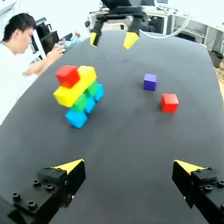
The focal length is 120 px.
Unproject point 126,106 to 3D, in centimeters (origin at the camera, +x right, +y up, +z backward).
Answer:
(3.3, 1.2, -27.8)

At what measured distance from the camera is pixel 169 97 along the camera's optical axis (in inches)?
9.32

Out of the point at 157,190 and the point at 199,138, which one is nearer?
the point at 157,190

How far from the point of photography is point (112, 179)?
188 millimetres

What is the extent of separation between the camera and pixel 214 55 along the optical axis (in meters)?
1.469

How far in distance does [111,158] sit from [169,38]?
26.32 inches

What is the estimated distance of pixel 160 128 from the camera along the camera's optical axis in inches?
9.16

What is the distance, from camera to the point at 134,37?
0.727 ft

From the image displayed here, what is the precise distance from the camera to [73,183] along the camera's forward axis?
0.265 ft

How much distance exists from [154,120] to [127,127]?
0.059 meters

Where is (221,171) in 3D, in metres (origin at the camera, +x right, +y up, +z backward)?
(0.213, -0.119, -0.145)

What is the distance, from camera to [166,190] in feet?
0.521

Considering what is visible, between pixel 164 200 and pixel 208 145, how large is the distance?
14.6cm

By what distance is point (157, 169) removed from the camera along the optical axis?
184mm

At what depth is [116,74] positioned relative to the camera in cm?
35.7

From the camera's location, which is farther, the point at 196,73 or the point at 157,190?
the point at 196,73

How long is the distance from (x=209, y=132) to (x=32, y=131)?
43.7 centimetres

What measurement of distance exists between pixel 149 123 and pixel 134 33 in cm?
19.6

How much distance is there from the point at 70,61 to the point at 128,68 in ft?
0.865

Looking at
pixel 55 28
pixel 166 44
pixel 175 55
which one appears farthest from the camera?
pixel 55 28

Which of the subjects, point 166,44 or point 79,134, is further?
point 166,44

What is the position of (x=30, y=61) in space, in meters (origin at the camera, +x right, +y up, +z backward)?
(-1.091, 0.662, -1.249)

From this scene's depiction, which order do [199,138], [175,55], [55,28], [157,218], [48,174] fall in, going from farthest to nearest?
[55,28]
[175,55]
[199,138]
[157,218]
[48,174]
